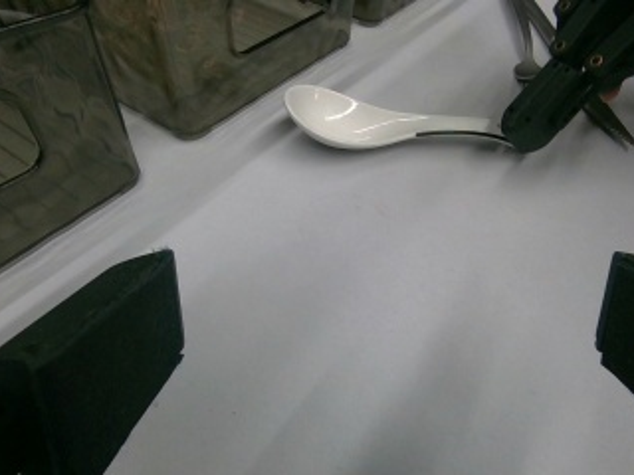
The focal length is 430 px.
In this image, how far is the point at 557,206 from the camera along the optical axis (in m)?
0.204

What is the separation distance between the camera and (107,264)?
0.574ft

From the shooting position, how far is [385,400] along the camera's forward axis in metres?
0.143

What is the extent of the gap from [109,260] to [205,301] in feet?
0.144

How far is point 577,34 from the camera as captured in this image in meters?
0.186

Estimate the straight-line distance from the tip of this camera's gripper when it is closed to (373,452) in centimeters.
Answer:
6.3

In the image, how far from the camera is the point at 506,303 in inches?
6.62

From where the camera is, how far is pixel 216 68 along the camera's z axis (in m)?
0.209

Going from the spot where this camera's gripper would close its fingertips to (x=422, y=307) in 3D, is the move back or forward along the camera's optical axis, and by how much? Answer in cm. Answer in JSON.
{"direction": "forward", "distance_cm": 5.3}

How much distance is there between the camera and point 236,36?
20.9 cm

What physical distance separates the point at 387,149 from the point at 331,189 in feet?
0.142

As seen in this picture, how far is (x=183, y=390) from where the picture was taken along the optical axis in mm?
144

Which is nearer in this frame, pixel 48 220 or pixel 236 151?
pixel 48 220

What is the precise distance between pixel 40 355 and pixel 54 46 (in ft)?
0.421

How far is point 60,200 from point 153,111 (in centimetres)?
7.1

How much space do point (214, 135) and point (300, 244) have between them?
8.4 cm

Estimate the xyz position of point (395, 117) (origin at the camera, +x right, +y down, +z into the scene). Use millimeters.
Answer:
(42, -64, 228)

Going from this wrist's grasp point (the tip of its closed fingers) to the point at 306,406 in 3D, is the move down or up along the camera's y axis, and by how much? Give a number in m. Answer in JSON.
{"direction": "down", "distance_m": 0.048}

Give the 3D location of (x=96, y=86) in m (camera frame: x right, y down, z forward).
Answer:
(-0.080, -0.055, 0.163)

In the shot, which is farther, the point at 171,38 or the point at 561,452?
the point at 171,38

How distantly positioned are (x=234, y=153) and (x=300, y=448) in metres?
0.143

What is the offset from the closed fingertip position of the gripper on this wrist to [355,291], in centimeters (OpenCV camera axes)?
(-0.3, 1.4, 5.8)

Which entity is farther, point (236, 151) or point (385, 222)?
point (236, 151)

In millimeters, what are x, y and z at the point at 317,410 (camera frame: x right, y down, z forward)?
(1, 57, 141)

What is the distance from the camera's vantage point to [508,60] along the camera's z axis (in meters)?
0.296

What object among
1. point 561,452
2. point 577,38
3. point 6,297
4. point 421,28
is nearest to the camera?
point 561,452

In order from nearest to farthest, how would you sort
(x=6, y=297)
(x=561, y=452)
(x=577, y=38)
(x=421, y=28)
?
(x=561, y=452)
(x=6, y=297)
(x=577, y=38)
(x=421, y=28)
